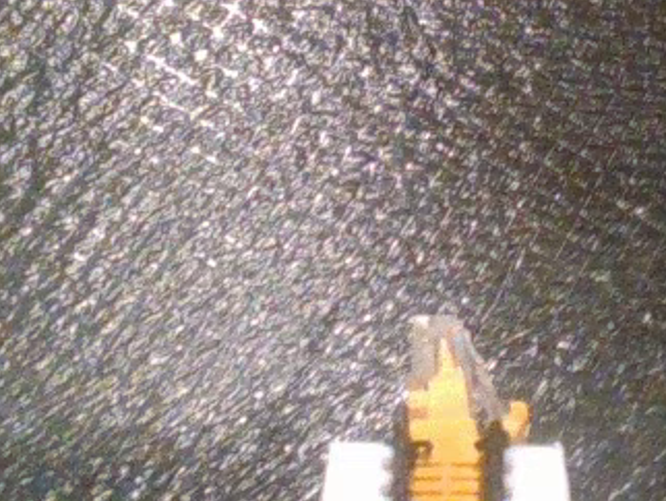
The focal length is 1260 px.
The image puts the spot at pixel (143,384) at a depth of 14.5 inches.
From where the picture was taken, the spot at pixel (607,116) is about 15.7 inches away.
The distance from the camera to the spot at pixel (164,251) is 14.9 inches.
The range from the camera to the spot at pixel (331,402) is 14.6 inches.
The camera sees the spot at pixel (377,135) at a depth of 15.4 inches.
